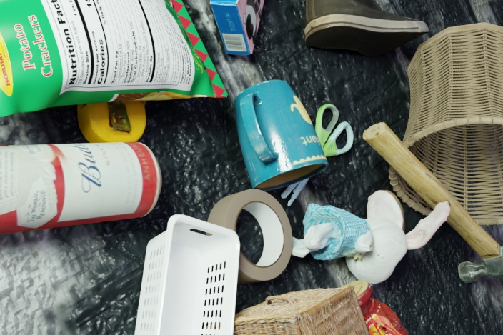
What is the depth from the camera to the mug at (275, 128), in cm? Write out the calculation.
Edge pixels: (254, 84), (293, 182)
Actual size across the view ≈ 11.2 cm
Size in pixels = √((293 − 254)² + (182 − 84)²) = 105 px
Focal length ≈ 660 px
Depth = focal length × actual size / size in pixels = 660 × 11.2 / 105 = 70.4 cm
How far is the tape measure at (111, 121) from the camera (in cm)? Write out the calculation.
Edge pixels: (78, 124), (146, 120)
Actual size across the view ≈ 6.2 cm
Size in pixels = √((146 − 78)² + (124 − 120)²) = 68 px
Depth = focal length × actual size / size in pixels = 660 × 6.2 / 68 = 60.2 cm
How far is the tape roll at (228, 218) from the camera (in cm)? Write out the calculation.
Edge pixels: (233, 193), (276, 277)
Actual size across the view ≈ 9.7 cm
Size in pixels = √((276 − 233)² + (277 − 193)²) = 94 px
Depth = focal length × actual size / size in pixels = 660 × 9.7 / 94 = 68.1 cm
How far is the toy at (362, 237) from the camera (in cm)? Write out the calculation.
Edge pixels: (307, 205), (437, 230)
Actual size across the view ≈ 15.3 cm
Size in pixels = √((437 − 307)² + (230 − 205)²) = 132 px
Depth = focal length × actual size / size in pixels = 660 × 15.3 / 132 = 76.5 cm
